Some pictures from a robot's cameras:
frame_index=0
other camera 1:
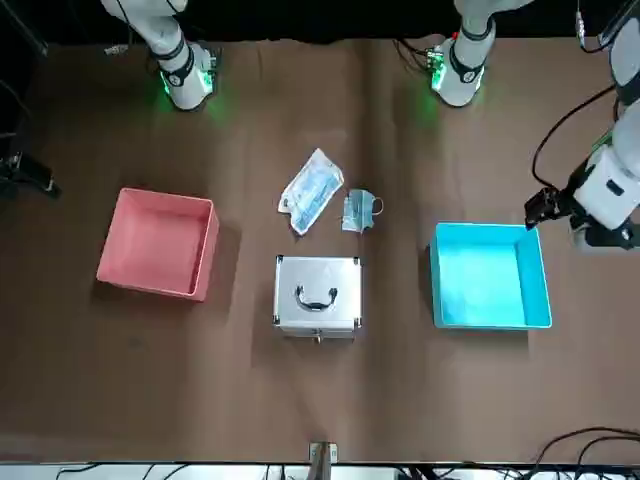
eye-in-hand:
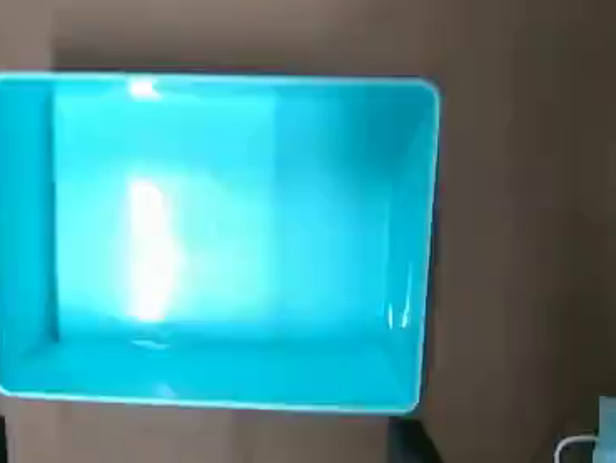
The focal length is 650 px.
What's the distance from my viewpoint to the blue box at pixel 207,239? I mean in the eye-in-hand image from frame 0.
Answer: 56.3 centimetres
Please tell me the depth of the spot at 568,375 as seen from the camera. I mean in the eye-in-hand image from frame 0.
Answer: 60.4 centimetres
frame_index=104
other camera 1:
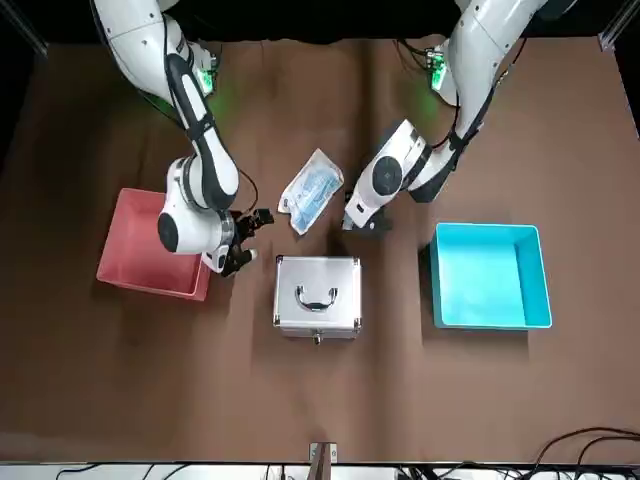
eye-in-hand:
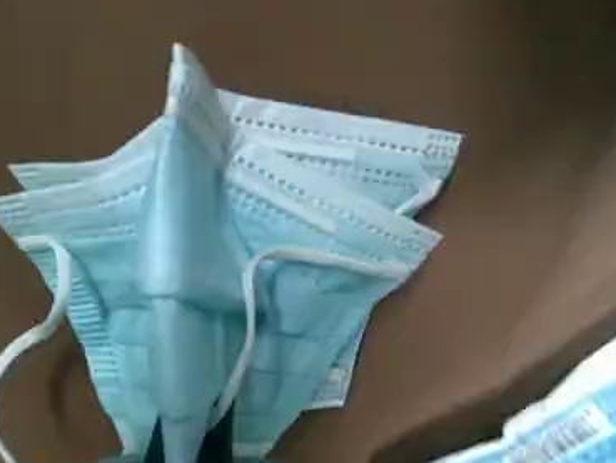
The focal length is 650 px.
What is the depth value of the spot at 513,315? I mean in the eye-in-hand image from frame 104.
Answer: 20.7 centimetres
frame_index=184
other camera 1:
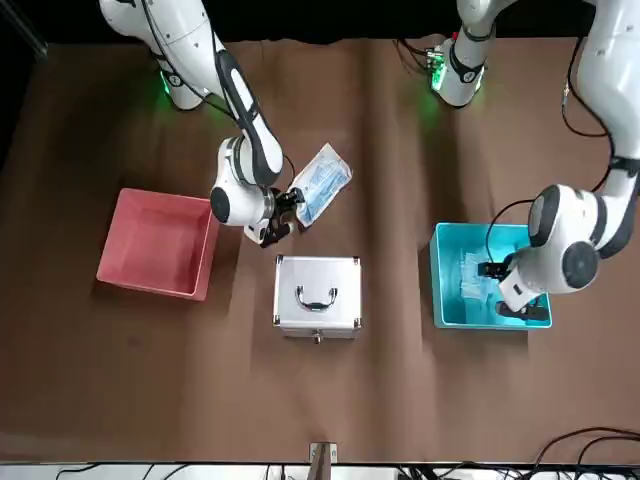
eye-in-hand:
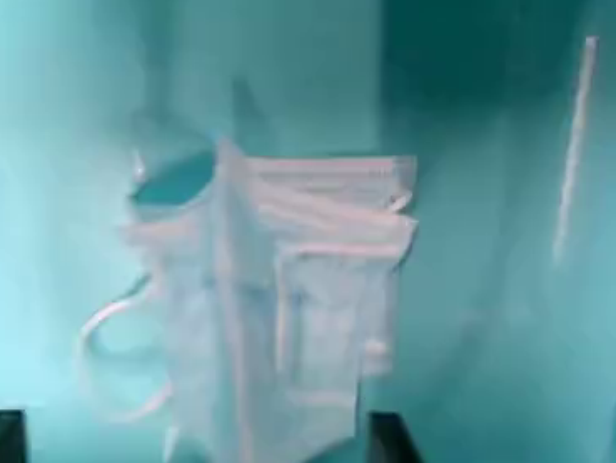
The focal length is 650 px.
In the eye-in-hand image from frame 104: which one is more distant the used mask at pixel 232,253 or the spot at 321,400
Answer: the spot at 321,400
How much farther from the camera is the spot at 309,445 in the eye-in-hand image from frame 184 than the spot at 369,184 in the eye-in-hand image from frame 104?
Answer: 9.9 centimetres
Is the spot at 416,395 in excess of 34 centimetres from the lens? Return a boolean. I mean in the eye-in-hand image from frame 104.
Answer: false
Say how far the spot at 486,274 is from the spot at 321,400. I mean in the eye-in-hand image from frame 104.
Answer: 6.2 centimetres
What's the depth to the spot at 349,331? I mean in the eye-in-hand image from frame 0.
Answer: 58.5 centimetres
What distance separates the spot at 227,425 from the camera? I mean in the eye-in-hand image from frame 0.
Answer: 59.1 centimetres
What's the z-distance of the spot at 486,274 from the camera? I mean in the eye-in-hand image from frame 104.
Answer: 19.8 centimetres
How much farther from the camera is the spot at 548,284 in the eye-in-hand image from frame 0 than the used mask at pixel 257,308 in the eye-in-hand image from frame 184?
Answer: 35.6 centimetres
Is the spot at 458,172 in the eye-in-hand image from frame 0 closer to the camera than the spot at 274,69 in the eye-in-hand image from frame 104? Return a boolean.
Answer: false
